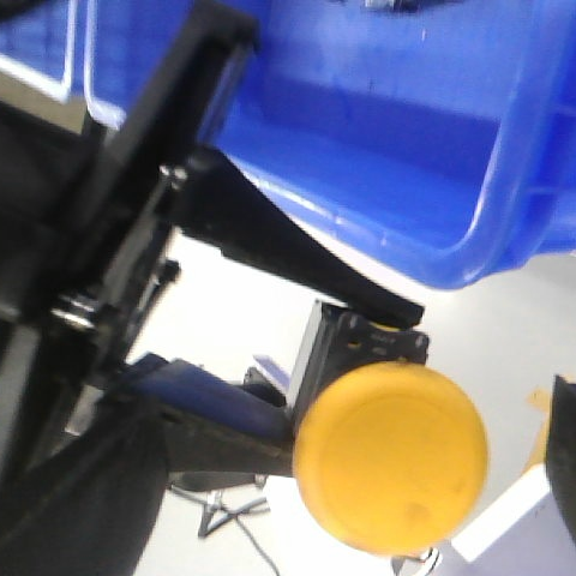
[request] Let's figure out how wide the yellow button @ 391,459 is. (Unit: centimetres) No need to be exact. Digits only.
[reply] 4
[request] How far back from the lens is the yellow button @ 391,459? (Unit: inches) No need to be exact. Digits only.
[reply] 5
